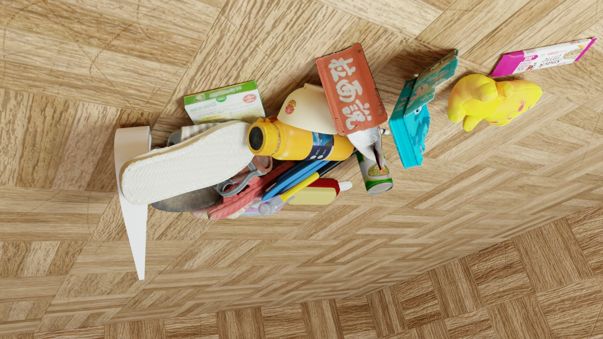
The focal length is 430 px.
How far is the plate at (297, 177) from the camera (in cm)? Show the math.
Edges: (261, 200), (322, 160)
True size parallel to the image plane ≈ 17.4 cm
Apparent size = √((322 − 261)² + (200 − 160)²) = 73 px
Distance = focal length × true size / apparent size = 430 × 17.4 / 73 = 102.5 cm
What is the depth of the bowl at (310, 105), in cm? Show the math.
Edges: (276, 116), (332, 116)
True size parallel to the image plane ≈ 10.2 cm
Apparent size = 332 − 276 = 56 px
Distance = focal length × true size / apparent size = 430 × 10.2 / 56 = 78.3 cm
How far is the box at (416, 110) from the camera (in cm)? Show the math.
Edges: (453, 49), (410, 167)
True size parallel to the image plane ≈ 22.1 cm
Apparent size = √((453 − 410)² + (167 − 49)²) = 126 px
Distance = focal length × true size / apparent size = 430 × 22.1 / 126 = 75.4 cm
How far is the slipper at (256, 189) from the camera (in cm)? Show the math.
Edges: (208, 219), (293, 161)
True size parallel to the image plane ≈ 24.3 cm
Apparent size = √((293 − 208)² + (219 − 161)²) = 103 px
Distance = focal length × true size / apparent size = 430 × 24.3 / 103 = 101.4 cm
